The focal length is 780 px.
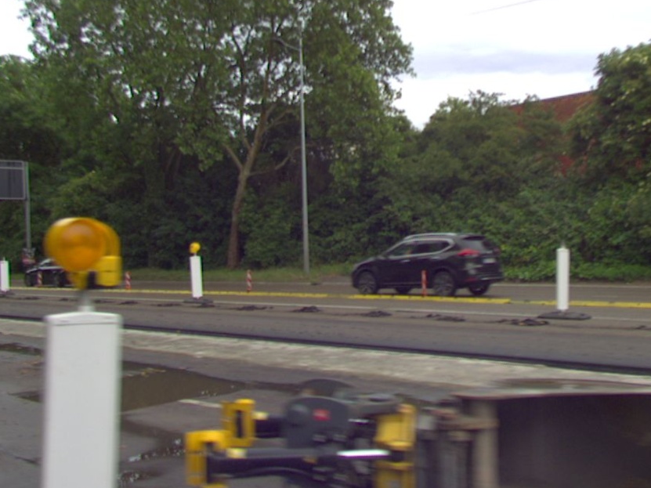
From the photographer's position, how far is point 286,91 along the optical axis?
1675 inches

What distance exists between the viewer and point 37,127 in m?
53.7

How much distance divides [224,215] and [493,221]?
53.5 ft

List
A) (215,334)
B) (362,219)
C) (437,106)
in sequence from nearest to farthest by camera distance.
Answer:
(215,334), (362,219), (437,106)

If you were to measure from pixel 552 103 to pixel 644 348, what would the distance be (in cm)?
2825

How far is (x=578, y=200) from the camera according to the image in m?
29.9

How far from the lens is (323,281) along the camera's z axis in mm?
32350

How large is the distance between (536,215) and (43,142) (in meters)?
42.5

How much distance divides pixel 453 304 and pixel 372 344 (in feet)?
26.6

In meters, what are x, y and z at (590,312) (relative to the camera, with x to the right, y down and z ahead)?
(5.37, 1.35, 15.64)

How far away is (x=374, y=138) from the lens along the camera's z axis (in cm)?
3347

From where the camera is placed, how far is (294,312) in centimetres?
1824

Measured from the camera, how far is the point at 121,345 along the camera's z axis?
46.6ft

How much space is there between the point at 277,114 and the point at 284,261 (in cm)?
895

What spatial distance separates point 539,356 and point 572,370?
2.48ft

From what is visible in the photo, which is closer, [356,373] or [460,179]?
[356,373]

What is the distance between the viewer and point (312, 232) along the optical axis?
35.6m

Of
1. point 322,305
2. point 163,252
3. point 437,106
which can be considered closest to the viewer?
point 322,305

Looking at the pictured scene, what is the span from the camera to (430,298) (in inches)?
874

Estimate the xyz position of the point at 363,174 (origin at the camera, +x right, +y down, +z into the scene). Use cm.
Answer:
(173, -303, 3511)

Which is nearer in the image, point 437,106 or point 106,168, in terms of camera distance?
point 437,106

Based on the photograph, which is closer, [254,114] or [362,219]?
[362,219]

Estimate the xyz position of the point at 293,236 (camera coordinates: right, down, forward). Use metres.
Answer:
(-1.47, -0.31, 36.97)
